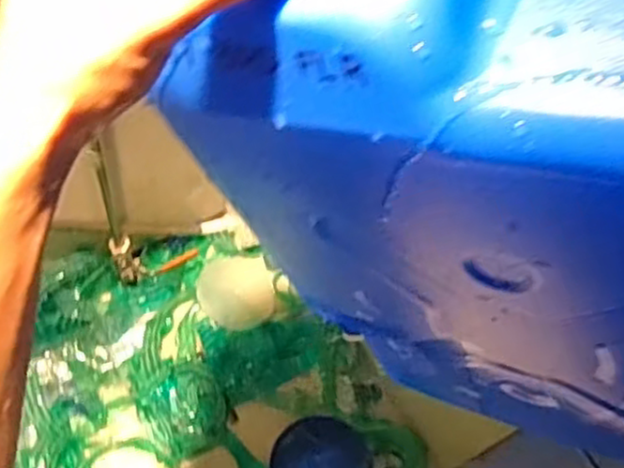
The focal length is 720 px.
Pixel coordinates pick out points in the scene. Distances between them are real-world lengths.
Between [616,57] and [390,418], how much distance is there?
2.619ft

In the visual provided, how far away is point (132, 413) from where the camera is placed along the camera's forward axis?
95.5 cm

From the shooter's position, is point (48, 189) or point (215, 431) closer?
point (48, 189)

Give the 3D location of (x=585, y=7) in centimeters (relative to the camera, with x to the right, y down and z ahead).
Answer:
(8.7, -7.3, 23.8)

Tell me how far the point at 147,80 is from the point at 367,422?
777 millimetres

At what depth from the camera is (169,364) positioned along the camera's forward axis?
0.97m

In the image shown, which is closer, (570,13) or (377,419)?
(570,13)

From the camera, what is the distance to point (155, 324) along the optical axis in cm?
98.0

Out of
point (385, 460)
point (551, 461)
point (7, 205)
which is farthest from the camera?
point (385, 460)

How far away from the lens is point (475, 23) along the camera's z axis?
24.2cm

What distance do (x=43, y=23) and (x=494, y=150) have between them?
0.16 meters

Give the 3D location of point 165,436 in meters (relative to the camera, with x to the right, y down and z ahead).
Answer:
(-0.189, 0.258, 0.927)

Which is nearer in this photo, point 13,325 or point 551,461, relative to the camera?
point 13,325

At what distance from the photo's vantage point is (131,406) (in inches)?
37.70

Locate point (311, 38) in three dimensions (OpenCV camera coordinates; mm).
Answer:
(-1, -66, 240)

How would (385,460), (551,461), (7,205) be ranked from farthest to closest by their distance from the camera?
(385,460) > (551,461) > (7,205)

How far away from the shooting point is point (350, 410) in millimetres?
969

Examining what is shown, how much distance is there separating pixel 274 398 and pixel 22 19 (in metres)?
0.80

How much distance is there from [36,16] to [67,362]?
79.3 cm

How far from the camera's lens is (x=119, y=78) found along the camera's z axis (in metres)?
0.23

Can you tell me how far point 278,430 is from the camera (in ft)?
3.11

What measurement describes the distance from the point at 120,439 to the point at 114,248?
0.838 feet

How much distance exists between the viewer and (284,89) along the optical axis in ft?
0.85
